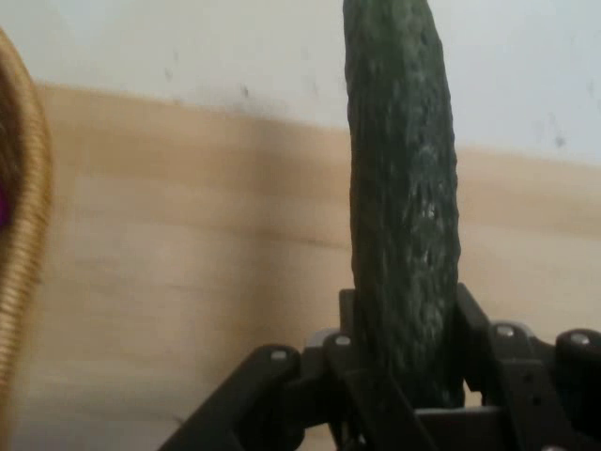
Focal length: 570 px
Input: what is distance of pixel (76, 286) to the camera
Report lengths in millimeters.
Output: 264 mm.
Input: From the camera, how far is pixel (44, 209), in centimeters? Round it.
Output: 26 cm.
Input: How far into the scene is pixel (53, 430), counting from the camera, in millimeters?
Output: 246 mm.
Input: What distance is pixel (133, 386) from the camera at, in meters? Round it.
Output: 0.25 m.
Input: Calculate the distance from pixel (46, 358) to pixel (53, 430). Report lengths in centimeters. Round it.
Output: 3 cm.
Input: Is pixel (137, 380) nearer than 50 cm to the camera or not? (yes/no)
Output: Yes.
